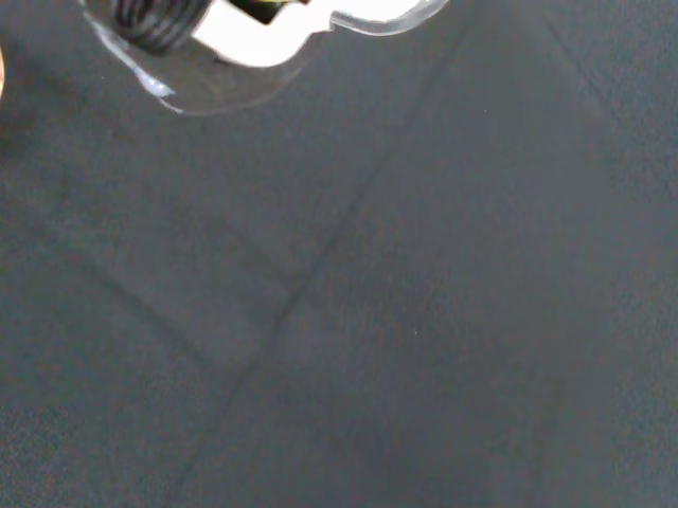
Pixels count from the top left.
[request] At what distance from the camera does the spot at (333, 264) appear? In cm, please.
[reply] 37.2
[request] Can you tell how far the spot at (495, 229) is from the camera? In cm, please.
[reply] 46.4
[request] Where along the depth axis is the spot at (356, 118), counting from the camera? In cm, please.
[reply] 40.6
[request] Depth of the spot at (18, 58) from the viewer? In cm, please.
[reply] 29.2
